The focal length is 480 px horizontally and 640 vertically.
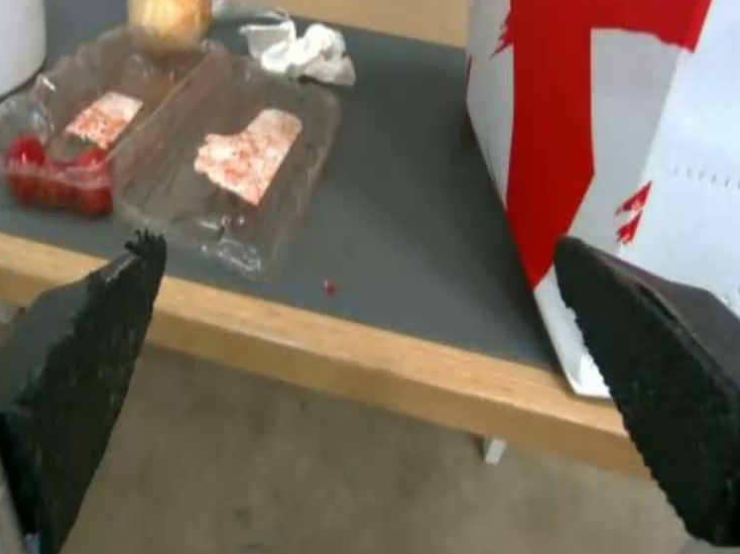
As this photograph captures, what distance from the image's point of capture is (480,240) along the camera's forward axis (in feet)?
1.09

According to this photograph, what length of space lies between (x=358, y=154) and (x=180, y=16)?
228 mm

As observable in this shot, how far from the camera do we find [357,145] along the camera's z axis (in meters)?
0.39

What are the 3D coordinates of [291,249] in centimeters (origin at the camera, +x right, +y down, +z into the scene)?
(-5.0, -1.3, 29.7)

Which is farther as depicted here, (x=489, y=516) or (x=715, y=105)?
(x=489, y=516)

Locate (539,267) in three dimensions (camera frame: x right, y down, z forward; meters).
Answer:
(0.091, -0.005, 0.270)

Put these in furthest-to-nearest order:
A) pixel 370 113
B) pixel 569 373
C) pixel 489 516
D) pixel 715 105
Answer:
pixel 489 516 → pixel 370 113 → pixel 569 373 → pixel 715 105

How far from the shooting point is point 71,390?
0.08m

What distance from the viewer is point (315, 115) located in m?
0.41

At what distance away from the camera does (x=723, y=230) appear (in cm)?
21.3

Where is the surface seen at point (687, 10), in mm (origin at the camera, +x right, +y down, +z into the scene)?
(112, -71, 176)

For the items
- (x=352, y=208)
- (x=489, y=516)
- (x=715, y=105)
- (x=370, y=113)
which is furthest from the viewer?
(x=489, y=516)

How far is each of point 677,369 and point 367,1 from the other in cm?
65.3

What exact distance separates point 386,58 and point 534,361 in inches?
13.54

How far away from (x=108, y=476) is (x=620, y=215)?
1.05m

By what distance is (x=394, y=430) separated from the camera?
1209 mm

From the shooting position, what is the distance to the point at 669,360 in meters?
0.09

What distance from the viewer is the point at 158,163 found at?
13.02 inches

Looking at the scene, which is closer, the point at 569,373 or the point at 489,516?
the point at 569,373

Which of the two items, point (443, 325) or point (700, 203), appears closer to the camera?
point (700, 203)

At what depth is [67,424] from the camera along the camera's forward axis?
8.0 centimetres

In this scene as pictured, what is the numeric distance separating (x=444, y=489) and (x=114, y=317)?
1.13 metres

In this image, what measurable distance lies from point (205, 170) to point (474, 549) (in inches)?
37.45
